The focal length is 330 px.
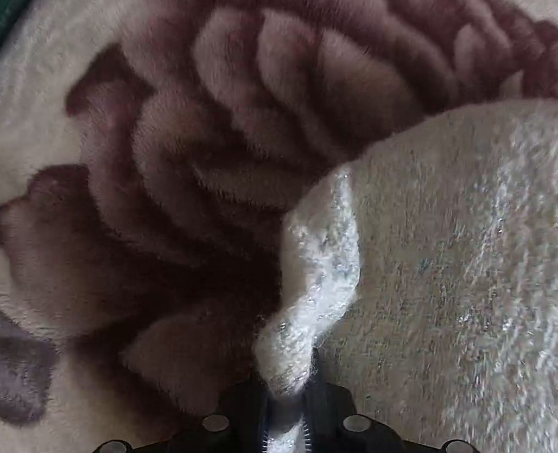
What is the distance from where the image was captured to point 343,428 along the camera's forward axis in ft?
0.211

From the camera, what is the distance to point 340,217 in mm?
111

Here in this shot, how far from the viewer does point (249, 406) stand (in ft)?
0.249

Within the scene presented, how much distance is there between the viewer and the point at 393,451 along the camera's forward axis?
2.14 inches

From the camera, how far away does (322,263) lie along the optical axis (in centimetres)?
10.8

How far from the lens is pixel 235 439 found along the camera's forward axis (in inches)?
2.58

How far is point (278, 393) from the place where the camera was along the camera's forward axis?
0.282 feet

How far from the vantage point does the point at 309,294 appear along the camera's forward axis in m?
0.102

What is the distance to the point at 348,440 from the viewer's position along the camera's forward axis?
61mm
